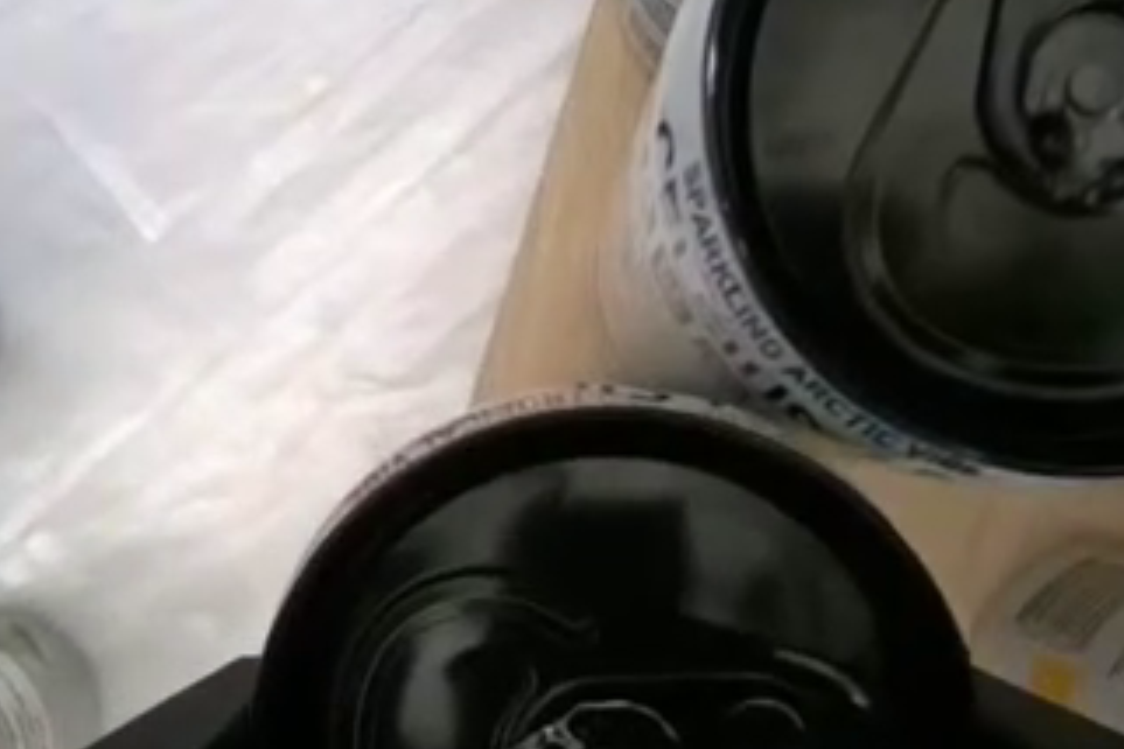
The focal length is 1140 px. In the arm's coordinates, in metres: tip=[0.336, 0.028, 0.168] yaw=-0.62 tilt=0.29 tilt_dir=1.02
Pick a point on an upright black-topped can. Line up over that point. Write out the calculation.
Upright black-topped can: pixel (611, 736)
Where the gripper would land: (580, 701)
Gap right in the image ~ 0.002 m
Gap up in the image ~ 0.001 m
Image right, in the arm's axes = (cos(yaw), sin(yaw)) = (cos(-0.62), sin(-0.62)) = (0.814, -0.581)
Image up, in the arm's axes = (-sin(yaw), cos(yaw)) = (0.581, 0.814)
Move = gap right * image right + gap up * image up = 0.002 * (0.814, -0.581) + 0.001 * (0.581, 0.814) = (0.002, 0.000) m
Goal = tip + move = (0.336, 0.028) + (0.002, 0.000) = (0.338, 0.028) m
Length of the move = sqrt(0.002**2 + 0.000**2) = 0.002 m
Lined up to begin with (within 0.02 m)? 0.002 < 0.02, so yes
